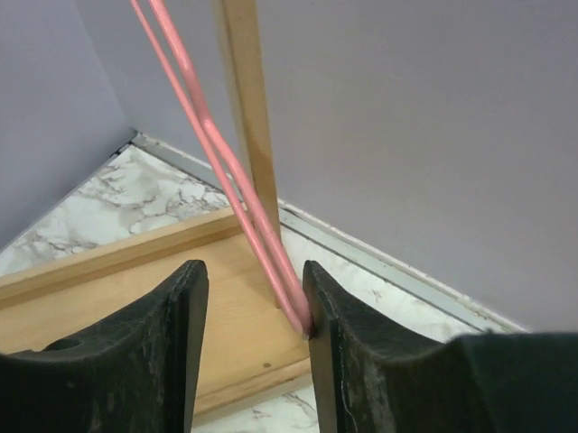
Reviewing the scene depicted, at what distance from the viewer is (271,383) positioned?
39.0 cm

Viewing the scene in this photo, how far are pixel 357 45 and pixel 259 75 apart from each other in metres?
0.151

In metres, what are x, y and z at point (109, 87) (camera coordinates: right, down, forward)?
(-0.306, -0.219, 0.650)

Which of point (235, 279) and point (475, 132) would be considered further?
point (235, 279)

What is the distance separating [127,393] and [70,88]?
64.7 centimetres

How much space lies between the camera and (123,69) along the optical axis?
1.953ft

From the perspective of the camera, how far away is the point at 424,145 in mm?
372

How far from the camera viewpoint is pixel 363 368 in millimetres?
67

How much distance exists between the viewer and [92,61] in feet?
1.983

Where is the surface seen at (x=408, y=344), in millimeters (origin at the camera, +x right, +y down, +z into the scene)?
(22, 23, 72)

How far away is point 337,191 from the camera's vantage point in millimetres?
498

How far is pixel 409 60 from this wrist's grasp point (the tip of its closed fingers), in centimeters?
25.1

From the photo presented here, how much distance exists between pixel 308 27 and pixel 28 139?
46.5cm

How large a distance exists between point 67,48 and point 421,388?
675 millimetres

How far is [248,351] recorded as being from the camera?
454 millimetres

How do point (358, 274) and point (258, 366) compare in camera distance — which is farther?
point (358, 274)

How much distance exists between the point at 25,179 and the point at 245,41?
54.5 cm

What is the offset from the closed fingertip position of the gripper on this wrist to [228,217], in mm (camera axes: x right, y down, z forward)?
(-69, -18, 381)

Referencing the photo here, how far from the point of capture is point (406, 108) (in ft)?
1.160

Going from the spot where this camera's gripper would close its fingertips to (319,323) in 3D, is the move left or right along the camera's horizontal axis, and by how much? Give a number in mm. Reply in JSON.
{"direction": "right", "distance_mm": 23}

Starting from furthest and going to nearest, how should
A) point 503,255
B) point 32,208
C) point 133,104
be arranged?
point 133,104
point 32,208
point 503,255

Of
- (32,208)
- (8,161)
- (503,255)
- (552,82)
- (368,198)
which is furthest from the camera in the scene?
(32,208)

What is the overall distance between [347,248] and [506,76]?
0.303 meters

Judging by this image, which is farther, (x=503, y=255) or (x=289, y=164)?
(x=289, y=164)

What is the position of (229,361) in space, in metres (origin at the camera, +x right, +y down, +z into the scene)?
(-0.069, 0.168, 0.448)

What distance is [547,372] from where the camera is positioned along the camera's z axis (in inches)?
1.28

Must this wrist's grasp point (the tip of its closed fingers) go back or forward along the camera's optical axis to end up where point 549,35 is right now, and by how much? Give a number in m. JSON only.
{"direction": "forward", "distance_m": 0.108}
